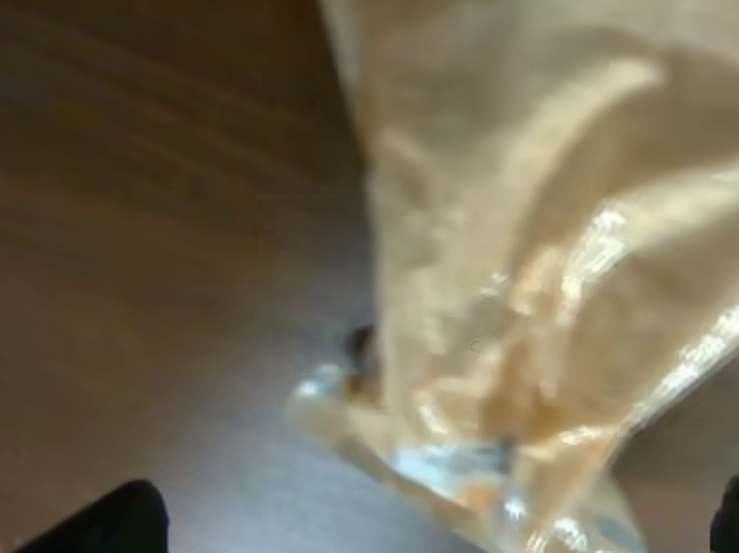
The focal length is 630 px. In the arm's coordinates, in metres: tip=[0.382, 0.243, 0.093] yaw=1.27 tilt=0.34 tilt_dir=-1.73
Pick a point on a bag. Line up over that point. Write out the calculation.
Bag: at (618, 232)
Spot straight below the gripper: (577, 253)
Offset right in the image ≈ 0.010 m
Offset up in the image ≈ 0.007 m
Image right, in the arm's axes = (cos(yaw), sin(yaw)) = (cos(1.27), sin(1.27)) = (0.296, 0.955)
Image up, in the arm's axes = (-sin(yaw), cos(yaw)) = (-0.955, 0.296)
Move = offset right · image right + offset up · image up = 0.010 · (0.296, 0.955) + 0.007 · (-0.955, 0.296) = (-0.004, 0.012) m
New position = tip + move = (0.382, 0.243) + (-0.004, 0.012) = (0.378, 0.255) m
Length of the move = √((-0.004)² + 0.012²) = 0.013 m
Lined up to begin with (within 0.02 m)? 0.013 < 0.02, so yes
